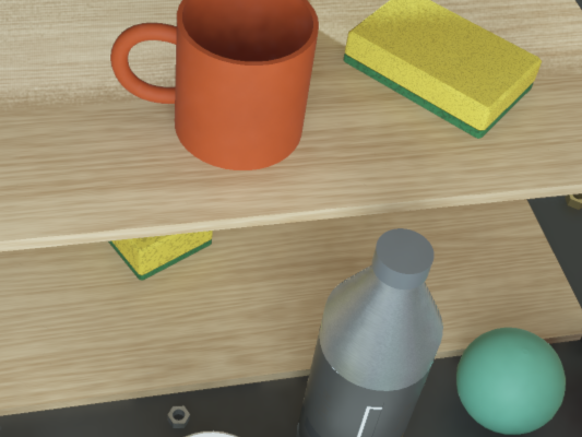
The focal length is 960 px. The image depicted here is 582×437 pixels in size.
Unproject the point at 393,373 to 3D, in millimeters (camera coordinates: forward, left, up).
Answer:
(517, -55, -83)

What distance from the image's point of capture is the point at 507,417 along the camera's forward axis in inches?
24.35

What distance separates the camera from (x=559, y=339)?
712 mm

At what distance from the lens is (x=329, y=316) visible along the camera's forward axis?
0.530 metres

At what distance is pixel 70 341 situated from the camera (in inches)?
25.99

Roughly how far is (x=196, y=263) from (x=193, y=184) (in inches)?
7.34

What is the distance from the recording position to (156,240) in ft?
2.237

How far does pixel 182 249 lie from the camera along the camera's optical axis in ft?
2.319

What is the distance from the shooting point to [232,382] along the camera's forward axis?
2.162 ft

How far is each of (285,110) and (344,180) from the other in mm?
57

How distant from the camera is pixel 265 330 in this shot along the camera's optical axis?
0.684 m

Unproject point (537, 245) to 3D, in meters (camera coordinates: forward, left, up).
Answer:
(0.765, -0.195, -0.021)

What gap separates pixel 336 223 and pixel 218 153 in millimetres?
234

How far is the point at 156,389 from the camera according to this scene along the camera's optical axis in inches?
25.36

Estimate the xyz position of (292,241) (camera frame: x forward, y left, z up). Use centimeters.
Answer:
(74.0, -0.1, -1.8)

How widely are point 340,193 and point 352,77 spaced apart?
4.05 inches
